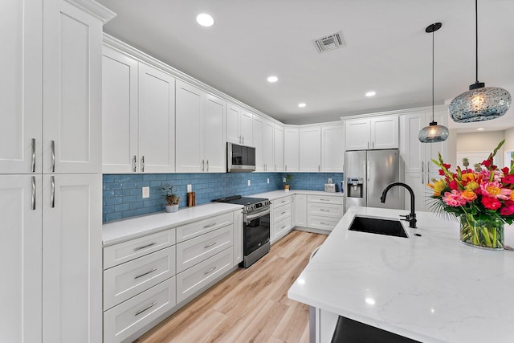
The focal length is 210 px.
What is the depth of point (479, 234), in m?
1.201
